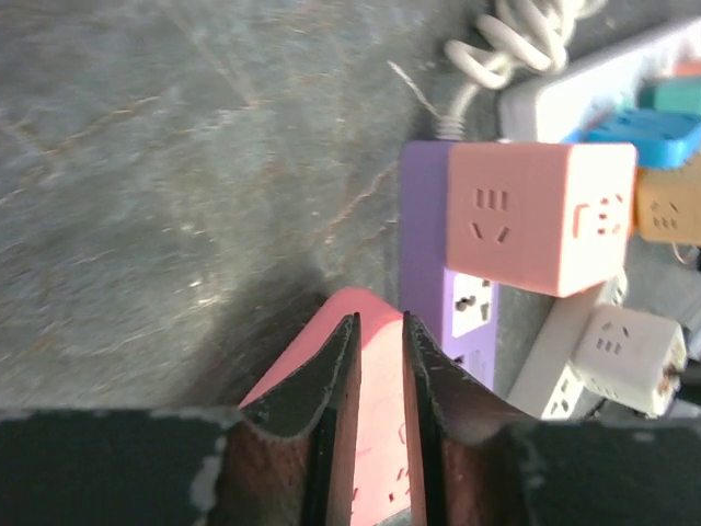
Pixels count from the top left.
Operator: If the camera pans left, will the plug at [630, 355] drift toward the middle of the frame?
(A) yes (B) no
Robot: (B) no
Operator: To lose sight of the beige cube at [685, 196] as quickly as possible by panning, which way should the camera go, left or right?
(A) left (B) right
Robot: (A) left
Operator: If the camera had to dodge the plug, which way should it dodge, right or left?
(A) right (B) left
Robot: (B) left
